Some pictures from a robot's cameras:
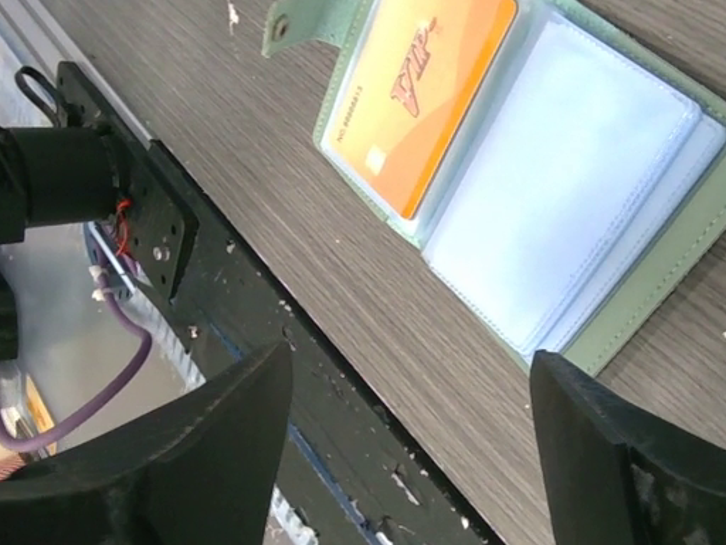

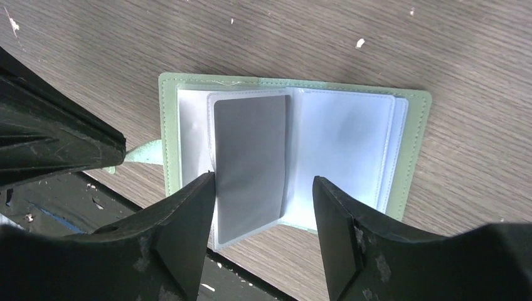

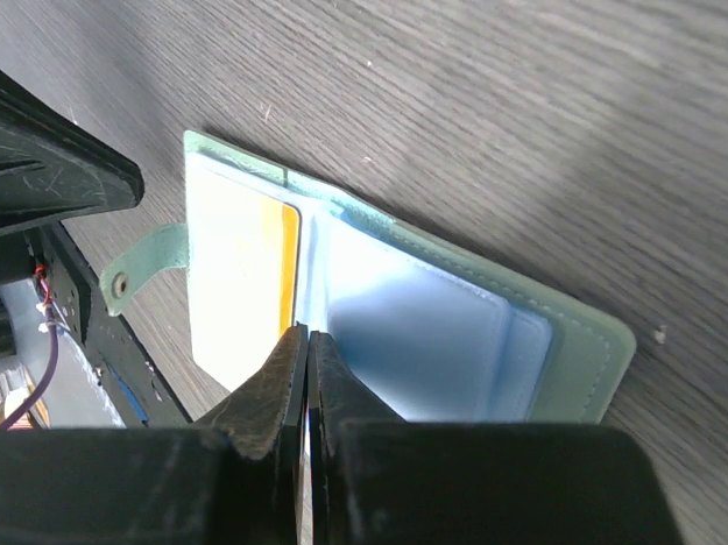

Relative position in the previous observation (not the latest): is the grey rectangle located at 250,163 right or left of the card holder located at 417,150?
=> left
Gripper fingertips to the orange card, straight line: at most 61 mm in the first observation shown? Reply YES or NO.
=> NO
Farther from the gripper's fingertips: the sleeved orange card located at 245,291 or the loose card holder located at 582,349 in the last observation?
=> the loose card holder
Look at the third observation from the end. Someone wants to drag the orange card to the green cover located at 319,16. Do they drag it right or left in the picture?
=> left
